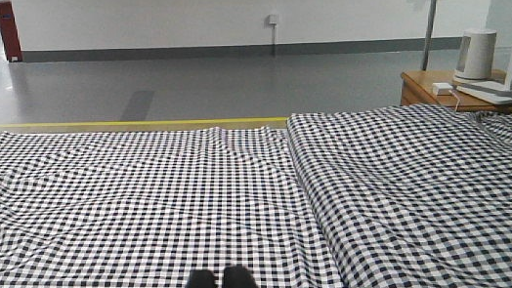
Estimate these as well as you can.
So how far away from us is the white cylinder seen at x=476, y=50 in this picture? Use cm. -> 178.8
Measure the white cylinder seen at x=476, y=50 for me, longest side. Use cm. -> 17.8
